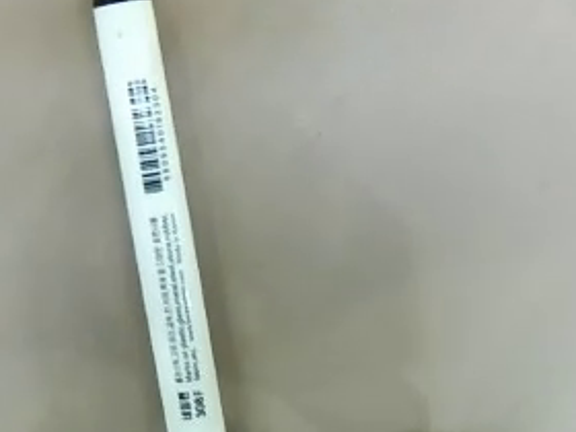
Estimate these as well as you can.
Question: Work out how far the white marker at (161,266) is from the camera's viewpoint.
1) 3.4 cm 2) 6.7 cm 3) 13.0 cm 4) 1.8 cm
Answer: 3)

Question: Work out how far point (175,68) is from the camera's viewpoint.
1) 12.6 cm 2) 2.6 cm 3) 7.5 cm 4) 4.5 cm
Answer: 1)

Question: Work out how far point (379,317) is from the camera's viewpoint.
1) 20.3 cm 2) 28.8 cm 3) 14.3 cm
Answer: 3)

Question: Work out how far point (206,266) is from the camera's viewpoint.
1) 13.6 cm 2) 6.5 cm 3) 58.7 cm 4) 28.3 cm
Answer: 1)

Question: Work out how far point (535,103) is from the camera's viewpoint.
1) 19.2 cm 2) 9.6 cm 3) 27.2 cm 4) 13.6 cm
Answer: 4)

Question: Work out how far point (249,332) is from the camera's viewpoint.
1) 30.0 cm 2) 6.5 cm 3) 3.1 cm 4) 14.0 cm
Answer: 4)

